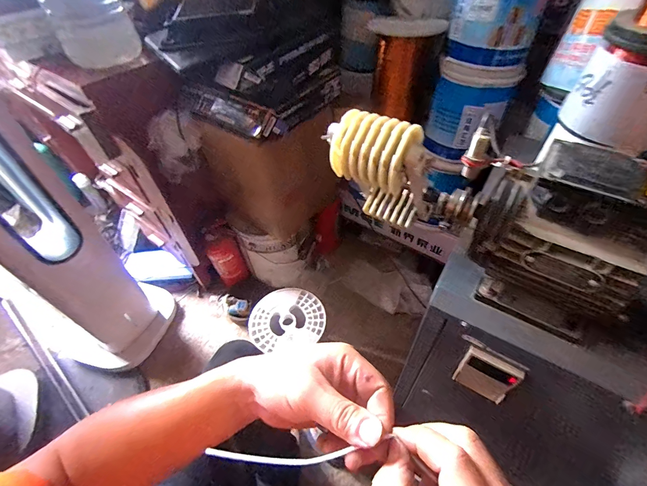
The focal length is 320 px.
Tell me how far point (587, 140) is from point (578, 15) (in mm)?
272

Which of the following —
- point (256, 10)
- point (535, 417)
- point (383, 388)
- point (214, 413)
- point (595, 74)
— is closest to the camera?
point (383, 388)

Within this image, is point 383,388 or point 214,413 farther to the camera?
point 214,413

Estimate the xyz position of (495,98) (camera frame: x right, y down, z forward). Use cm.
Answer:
(38.7, -32.3, 71.6)

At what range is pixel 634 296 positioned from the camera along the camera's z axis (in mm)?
307

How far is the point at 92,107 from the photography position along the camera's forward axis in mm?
633

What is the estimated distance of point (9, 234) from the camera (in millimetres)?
651

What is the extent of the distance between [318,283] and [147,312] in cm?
57.4

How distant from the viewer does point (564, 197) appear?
32.1cm

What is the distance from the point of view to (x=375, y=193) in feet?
1.76

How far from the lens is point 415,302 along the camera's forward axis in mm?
1102

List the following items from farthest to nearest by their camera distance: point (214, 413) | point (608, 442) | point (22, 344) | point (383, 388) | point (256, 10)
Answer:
point (22, 344) > point (608, 442) > point (256, 10) > point (214, 413) > point (383, 388)

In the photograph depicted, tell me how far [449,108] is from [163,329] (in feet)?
3.48

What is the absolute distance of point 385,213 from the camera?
533 millimetres

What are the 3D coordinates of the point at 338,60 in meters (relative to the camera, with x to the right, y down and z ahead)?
(0.048, -0.598, 1.045)

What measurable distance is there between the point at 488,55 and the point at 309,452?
1.02 metres

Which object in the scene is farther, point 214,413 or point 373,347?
point 373,347

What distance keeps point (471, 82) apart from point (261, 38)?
45.9 cm

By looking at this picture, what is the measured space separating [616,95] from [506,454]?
79.8 centimetres

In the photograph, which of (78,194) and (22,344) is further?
(78,194)

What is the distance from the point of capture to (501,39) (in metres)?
0.61

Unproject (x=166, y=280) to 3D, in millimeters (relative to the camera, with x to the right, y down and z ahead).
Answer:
(-562, 133, 1143)

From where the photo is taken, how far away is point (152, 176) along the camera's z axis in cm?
78.8
